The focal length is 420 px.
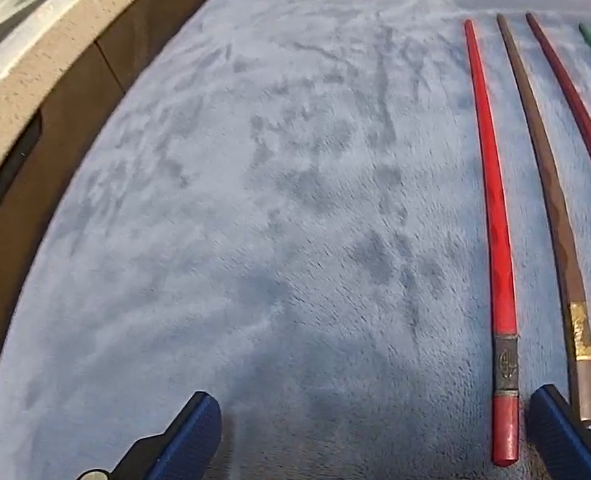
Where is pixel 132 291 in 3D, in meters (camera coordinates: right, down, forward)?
(-0.069, 0.020, 0.168)

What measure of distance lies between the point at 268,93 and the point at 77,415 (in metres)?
0.182

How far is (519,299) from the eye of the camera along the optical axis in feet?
0.398

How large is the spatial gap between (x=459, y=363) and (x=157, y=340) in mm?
108

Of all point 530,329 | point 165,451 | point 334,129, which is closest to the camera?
point 165,451

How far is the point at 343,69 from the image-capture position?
0.217m

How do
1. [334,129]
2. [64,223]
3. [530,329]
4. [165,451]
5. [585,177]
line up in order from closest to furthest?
[165,451], [530,329], [585,177], [334,129], [64,223]

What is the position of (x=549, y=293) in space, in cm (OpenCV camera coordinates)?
(8.2, 1.7, 11.9)

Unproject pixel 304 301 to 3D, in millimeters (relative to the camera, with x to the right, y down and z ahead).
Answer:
(3, 21, 143)

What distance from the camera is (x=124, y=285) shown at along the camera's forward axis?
0.172m

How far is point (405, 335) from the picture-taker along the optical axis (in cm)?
12.6

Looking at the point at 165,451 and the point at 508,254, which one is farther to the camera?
the point at 508,254

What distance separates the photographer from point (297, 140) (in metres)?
0.191

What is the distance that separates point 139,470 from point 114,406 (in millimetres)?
71

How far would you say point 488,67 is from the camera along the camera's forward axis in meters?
0.191

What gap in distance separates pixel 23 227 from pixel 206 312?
0.202m

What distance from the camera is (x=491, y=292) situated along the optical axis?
0.125 metres

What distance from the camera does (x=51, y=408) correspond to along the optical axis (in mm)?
149

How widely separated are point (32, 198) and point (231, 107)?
0.564ft

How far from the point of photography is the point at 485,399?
108mm

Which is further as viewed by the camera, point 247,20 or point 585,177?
point 247,20

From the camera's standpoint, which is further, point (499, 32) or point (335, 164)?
point (499, 32)
